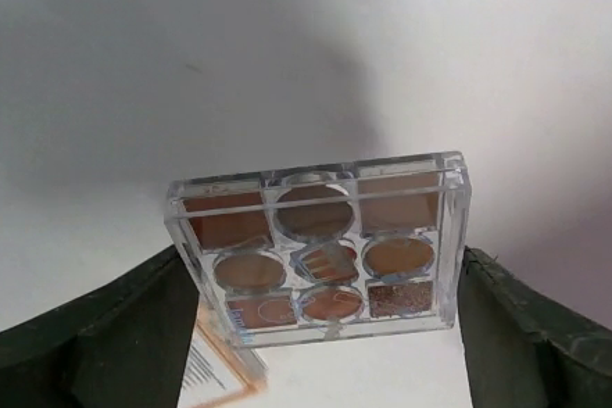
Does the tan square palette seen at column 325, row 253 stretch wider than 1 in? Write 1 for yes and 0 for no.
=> 1
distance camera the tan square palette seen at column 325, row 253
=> Roughly 0.131 m.
